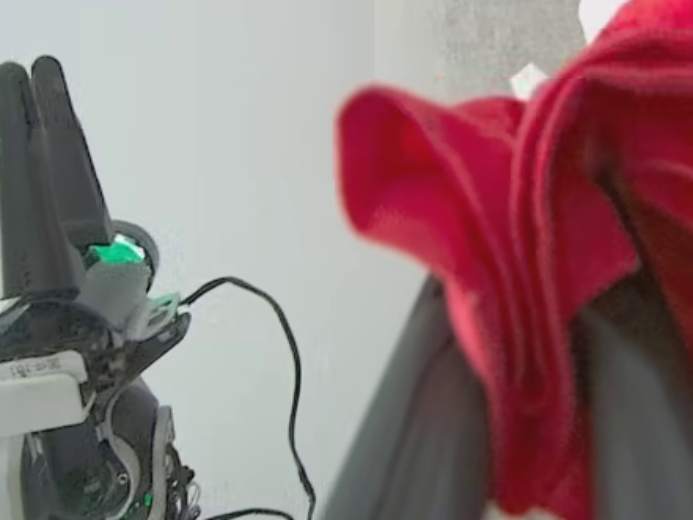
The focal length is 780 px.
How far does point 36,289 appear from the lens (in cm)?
30.0

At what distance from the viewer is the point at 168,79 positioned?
0.903 m

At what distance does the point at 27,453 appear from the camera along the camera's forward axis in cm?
32.9

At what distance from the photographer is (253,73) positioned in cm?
90.5

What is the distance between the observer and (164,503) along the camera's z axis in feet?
1.170
